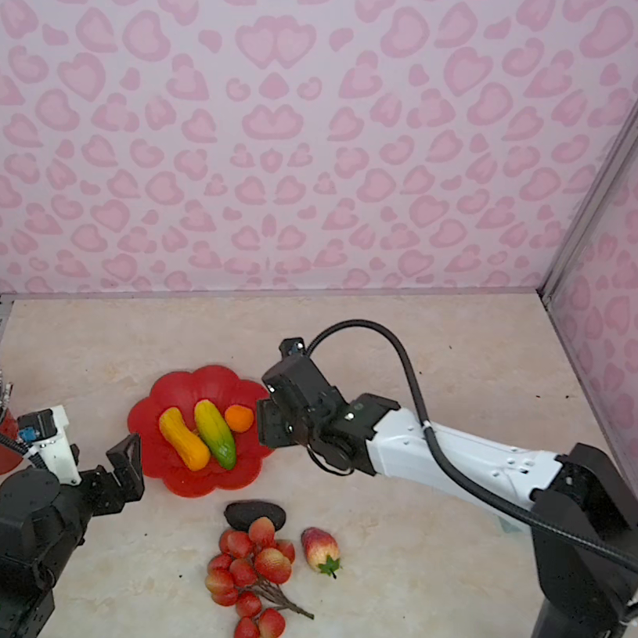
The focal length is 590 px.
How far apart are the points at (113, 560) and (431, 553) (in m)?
0.479
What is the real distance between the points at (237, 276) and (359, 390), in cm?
35.9
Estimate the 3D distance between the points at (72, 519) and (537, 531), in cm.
44.9
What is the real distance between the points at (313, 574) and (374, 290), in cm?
63.9
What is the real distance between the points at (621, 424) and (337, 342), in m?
0.533
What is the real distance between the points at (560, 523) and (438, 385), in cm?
64.5
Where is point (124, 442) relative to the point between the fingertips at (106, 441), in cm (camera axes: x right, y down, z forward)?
3.7, -1.0, -6.7
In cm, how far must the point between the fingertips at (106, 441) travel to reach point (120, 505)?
11.1
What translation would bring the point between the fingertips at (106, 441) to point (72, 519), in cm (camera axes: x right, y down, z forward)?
-0.6, 6.1, -13.2
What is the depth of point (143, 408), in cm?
100.7
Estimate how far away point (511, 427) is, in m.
1.028
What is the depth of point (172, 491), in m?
0.899
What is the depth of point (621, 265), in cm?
105.8
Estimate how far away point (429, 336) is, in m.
1.165
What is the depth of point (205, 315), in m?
1.209
